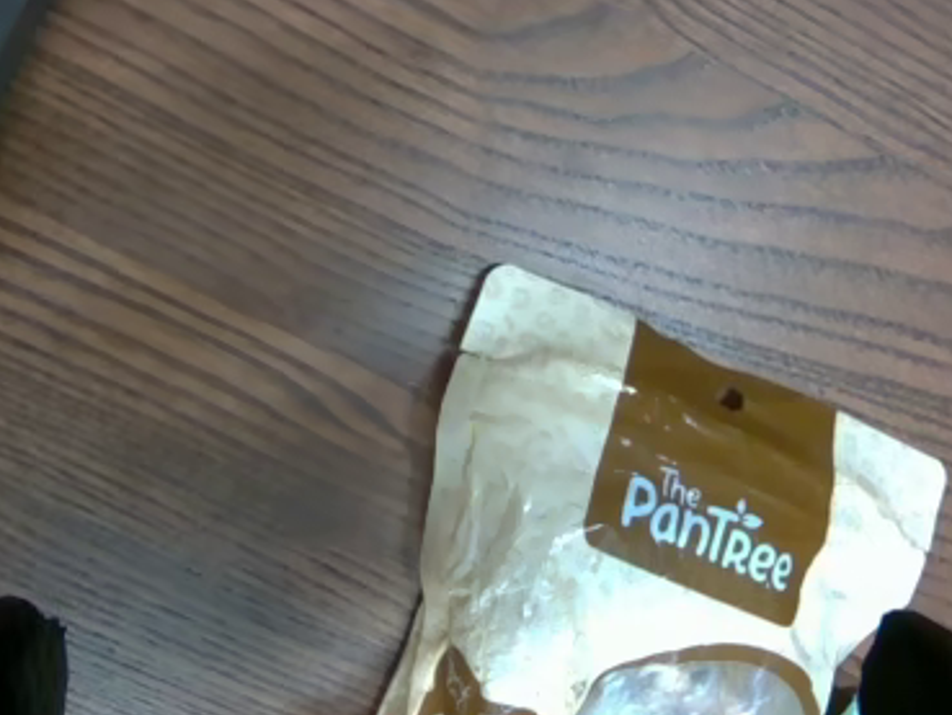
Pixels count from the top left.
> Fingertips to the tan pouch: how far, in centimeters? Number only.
13.5
